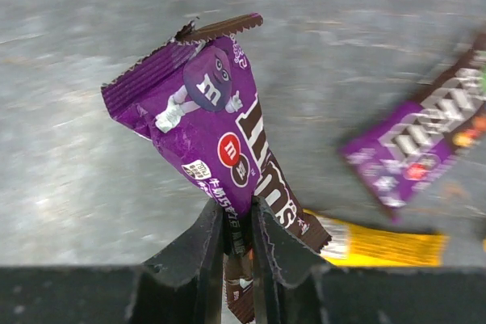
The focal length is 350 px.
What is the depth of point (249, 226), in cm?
13.2
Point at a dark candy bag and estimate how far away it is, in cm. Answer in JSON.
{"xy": [411, 147], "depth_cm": 21.5}
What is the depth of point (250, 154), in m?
0.13
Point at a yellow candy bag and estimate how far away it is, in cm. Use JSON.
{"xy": [361, 247], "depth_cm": 21.4}
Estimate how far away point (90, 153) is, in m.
0.21
